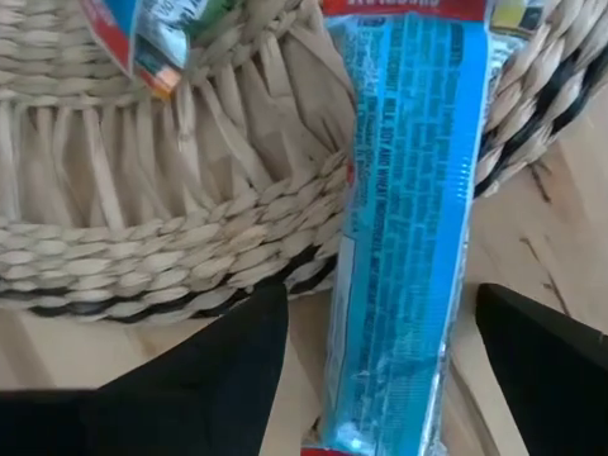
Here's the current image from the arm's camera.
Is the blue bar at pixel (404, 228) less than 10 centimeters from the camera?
yep
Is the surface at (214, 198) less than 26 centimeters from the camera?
yep
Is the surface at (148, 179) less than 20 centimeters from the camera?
yep
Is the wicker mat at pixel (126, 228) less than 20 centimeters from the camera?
yep
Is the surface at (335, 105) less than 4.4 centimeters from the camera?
nope
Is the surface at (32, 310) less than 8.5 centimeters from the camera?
nope
